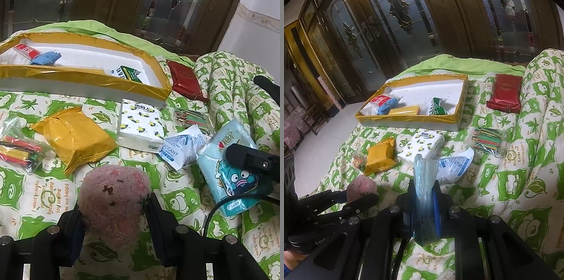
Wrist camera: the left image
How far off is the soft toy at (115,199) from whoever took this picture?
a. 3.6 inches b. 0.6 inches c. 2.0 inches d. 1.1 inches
a. 3.6 inches
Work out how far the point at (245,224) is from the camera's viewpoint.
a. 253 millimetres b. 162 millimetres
b. 162 millimetres
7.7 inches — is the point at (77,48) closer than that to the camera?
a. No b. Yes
a. No
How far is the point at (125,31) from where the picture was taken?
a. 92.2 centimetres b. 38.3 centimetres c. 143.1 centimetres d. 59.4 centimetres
a. 92.2 centimetres
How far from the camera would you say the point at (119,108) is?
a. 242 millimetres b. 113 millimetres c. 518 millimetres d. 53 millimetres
a. 242 millimetres
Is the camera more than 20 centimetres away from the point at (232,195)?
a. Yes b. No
b. No
